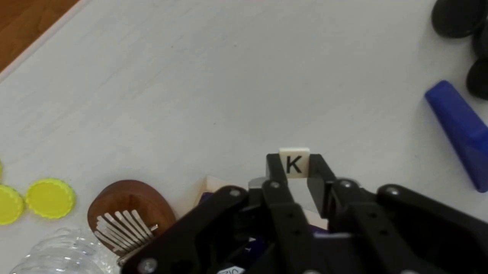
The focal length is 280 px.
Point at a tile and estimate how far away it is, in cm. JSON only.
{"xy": [299, 152], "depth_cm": 17.2}
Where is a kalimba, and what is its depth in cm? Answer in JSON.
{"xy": [152, 198], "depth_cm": 19.6}
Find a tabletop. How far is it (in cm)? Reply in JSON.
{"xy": [213, 83], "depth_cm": 18.3}
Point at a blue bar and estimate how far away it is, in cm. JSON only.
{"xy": [457, 133], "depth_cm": 18.9}
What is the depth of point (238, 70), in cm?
18.1
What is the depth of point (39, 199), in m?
0.203
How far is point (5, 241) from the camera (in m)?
0.220
